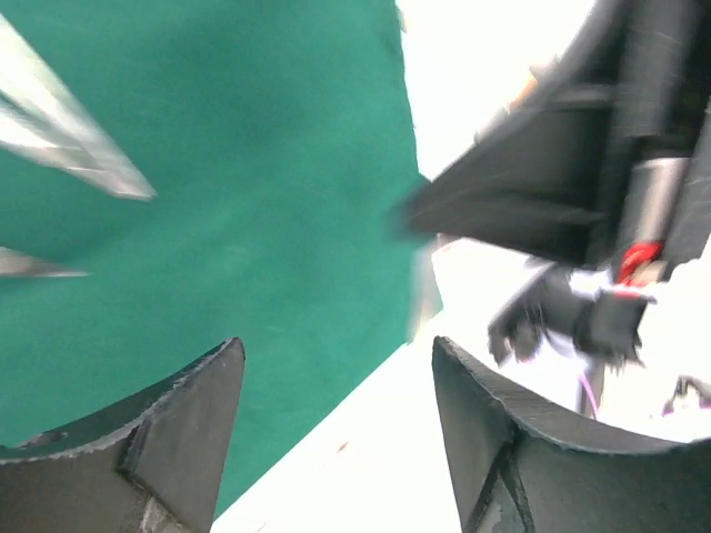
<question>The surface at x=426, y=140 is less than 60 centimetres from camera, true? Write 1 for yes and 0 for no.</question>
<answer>1</answer>
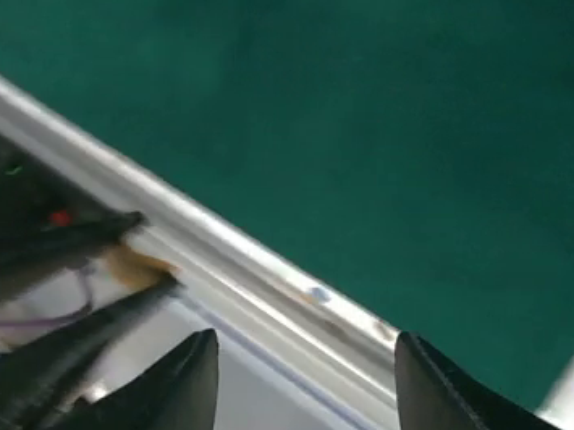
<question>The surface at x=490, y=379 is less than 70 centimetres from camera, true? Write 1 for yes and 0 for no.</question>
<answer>1</answer>
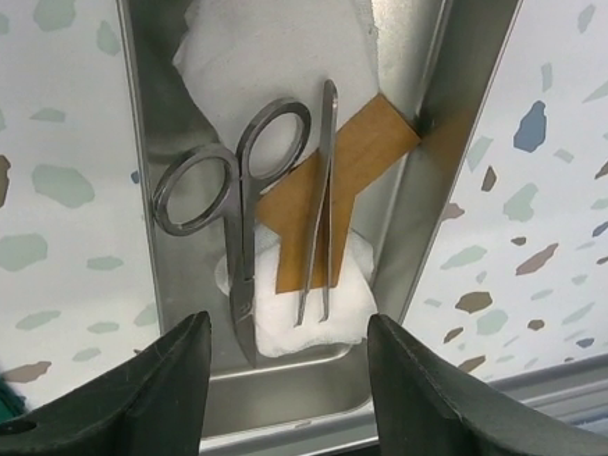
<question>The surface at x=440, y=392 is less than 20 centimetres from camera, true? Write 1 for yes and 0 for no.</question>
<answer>1</answer>
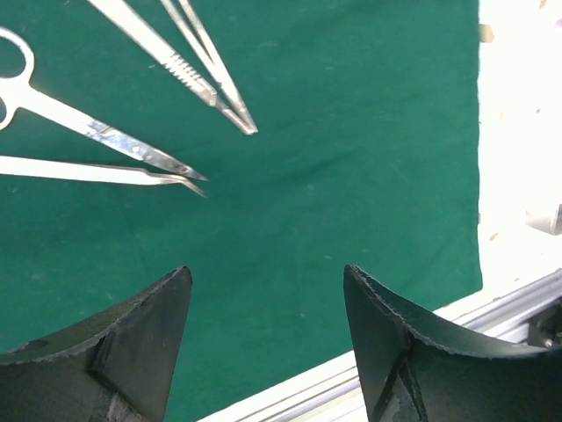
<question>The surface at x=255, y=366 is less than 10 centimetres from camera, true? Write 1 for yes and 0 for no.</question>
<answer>0</answer>
